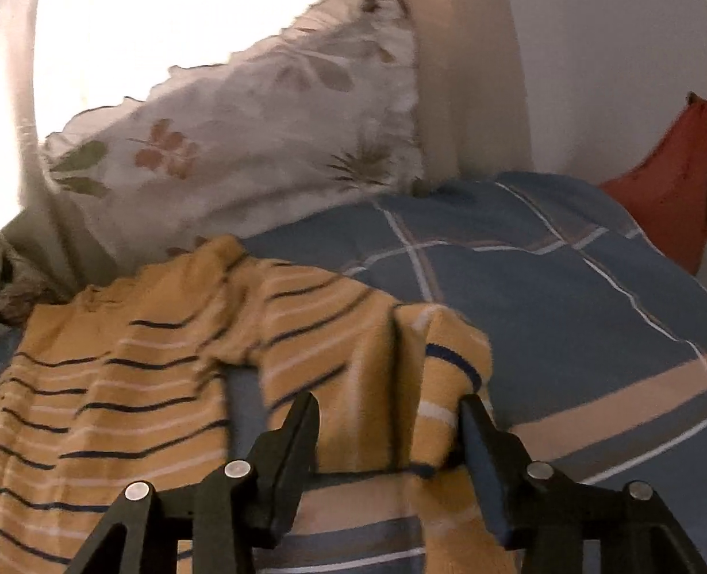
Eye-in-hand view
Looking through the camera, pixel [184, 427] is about 20.8 centimetres away.
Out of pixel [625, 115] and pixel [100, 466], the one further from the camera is pixel [625, 115].
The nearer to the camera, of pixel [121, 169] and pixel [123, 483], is pixel [123, 483].
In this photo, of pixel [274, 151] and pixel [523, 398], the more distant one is pixel [274, 151].
